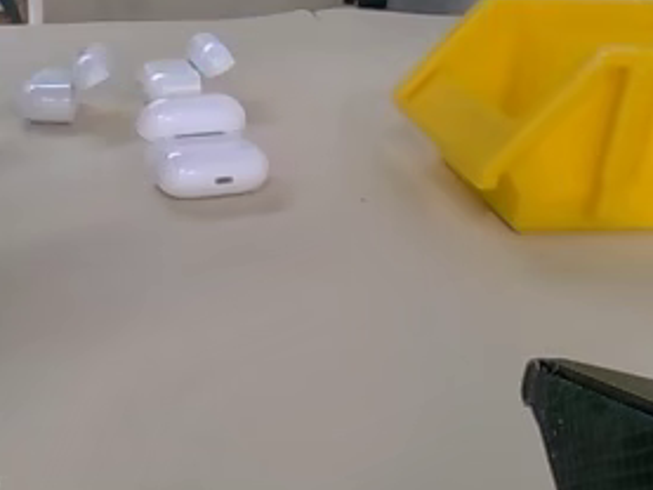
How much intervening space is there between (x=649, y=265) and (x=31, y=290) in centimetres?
24.1

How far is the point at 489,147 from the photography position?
392mm

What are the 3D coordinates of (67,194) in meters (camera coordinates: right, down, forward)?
(-0.116, -0.023, 0.413)

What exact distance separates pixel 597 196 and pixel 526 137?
0.046 metres

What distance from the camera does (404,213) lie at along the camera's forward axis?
0.425m

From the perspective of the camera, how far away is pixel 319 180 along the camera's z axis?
17.89 inches

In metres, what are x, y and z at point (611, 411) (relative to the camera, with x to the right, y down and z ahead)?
(0.026, 0.016, 0.091)

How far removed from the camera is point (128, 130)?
504 millimetres

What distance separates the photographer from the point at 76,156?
45.8 cm

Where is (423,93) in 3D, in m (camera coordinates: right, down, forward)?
(0.044, -0.071, 0.468)

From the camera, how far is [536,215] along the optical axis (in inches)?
16.03

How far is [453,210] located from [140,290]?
0.530 ft

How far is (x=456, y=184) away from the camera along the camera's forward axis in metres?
0.463

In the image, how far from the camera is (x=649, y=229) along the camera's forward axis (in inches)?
16.83

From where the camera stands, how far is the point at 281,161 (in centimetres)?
47.6
